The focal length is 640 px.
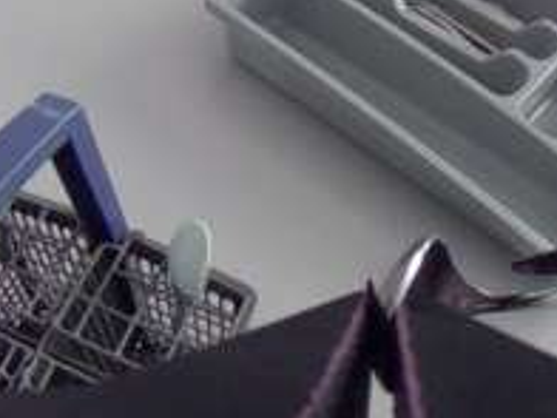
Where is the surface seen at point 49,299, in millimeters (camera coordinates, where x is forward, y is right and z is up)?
(264, -99, -40)

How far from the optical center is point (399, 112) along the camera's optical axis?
0.498 meters

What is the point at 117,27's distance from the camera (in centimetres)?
54.4

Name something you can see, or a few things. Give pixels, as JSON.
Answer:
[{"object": "drawer organizer", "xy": [368, 106]}]

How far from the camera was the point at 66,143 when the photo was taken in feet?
0.694

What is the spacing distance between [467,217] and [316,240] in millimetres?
106

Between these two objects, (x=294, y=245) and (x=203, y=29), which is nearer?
(x=294, y=245)

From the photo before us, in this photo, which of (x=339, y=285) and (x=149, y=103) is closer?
(x=339, y=285)

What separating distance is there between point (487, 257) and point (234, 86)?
0.237 metres

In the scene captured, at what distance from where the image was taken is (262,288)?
405 millimetres

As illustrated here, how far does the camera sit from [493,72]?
50.2 cm

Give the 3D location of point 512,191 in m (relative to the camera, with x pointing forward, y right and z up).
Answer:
(0.458, 0.174, 0.011)

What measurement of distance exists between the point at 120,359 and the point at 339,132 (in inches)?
11.45

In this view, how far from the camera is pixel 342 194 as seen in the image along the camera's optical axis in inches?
17.79

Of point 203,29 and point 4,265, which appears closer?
point 4,265

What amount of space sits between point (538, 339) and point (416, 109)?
20.7cm

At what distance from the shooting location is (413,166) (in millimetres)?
437

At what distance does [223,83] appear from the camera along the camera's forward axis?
51.1cm
